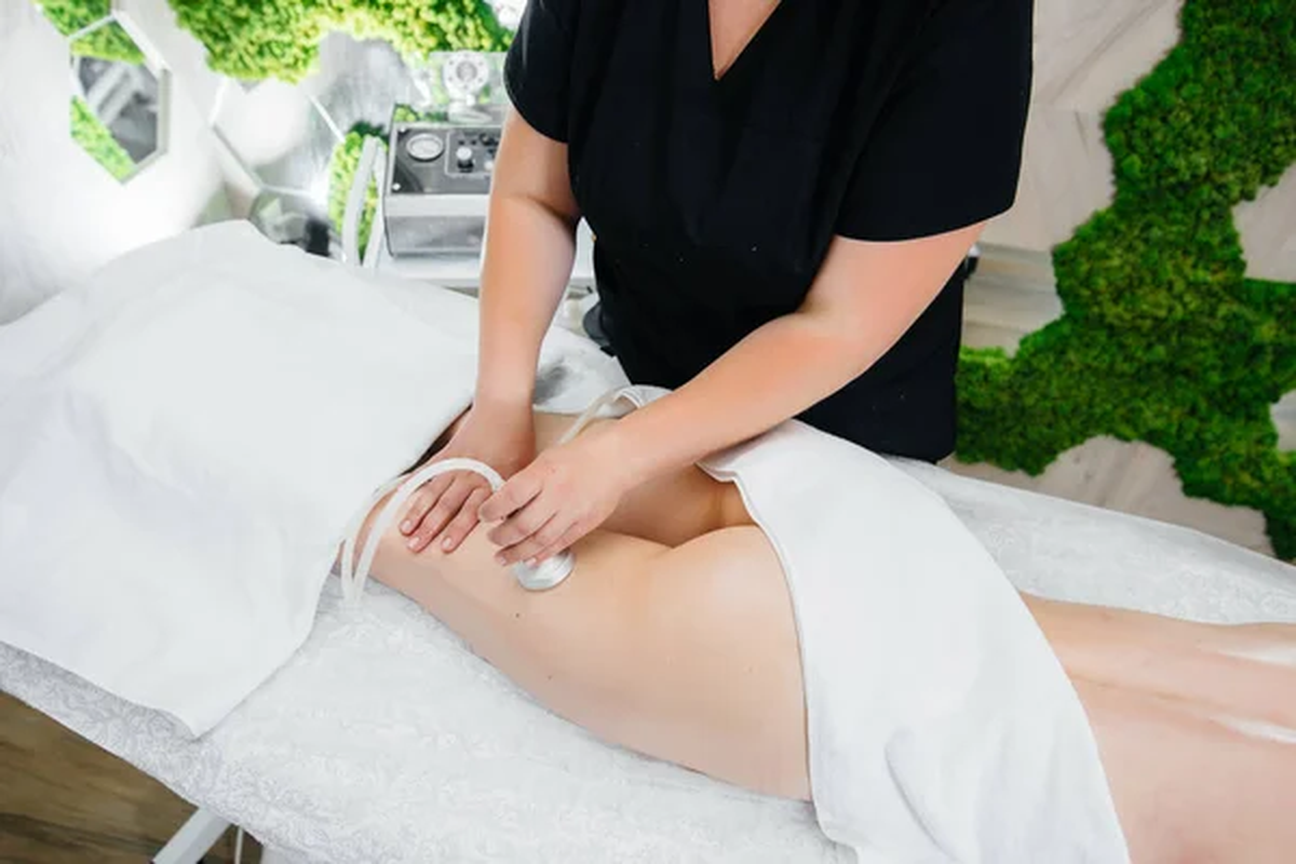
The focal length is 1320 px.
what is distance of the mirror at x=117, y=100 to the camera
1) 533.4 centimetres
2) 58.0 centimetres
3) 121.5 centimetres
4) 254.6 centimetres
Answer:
4)
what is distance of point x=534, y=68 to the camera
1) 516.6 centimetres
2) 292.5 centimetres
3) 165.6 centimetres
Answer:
3)
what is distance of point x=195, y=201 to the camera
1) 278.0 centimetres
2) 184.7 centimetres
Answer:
1)
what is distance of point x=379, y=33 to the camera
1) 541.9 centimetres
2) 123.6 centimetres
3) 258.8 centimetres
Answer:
3)
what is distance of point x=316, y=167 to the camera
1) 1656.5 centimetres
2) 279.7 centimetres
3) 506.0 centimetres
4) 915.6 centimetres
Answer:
2)
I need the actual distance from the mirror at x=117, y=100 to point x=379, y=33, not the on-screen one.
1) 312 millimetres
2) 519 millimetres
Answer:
2)
